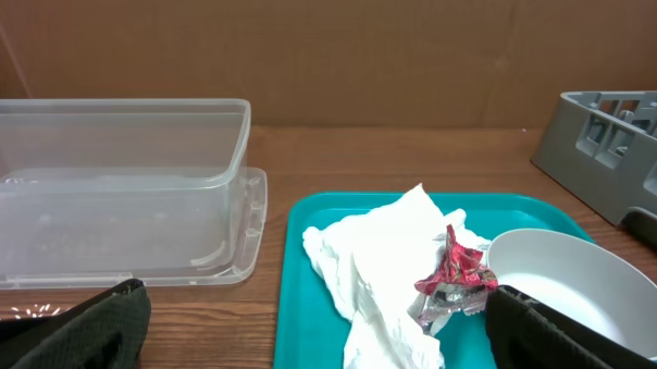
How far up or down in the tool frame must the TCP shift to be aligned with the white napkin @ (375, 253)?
0.128 m down
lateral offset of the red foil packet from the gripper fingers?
0.091 m right
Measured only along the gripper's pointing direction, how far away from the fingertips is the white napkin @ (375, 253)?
0.180 m
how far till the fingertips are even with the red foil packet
0.105 m
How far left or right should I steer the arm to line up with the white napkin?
0.049 m right
